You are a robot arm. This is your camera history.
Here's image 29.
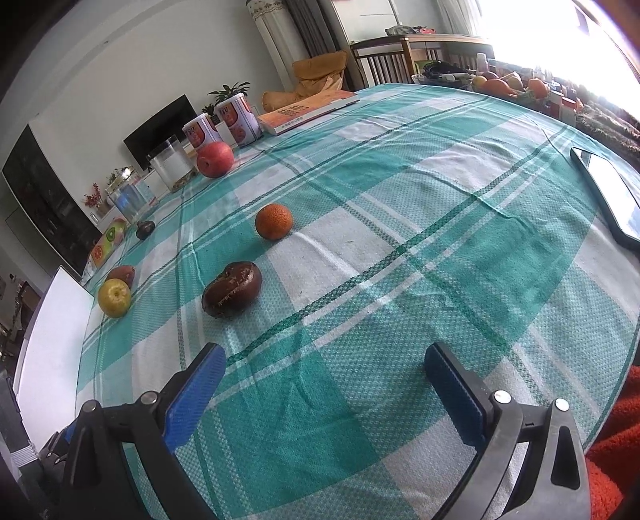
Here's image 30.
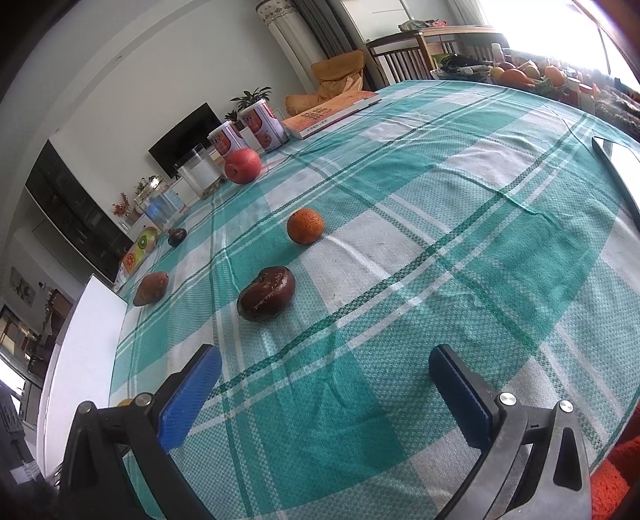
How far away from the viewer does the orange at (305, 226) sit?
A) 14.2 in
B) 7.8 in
B
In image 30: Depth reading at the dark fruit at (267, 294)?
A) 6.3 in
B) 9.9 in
A
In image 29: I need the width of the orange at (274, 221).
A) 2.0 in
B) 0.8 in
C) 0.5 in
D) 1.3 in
D
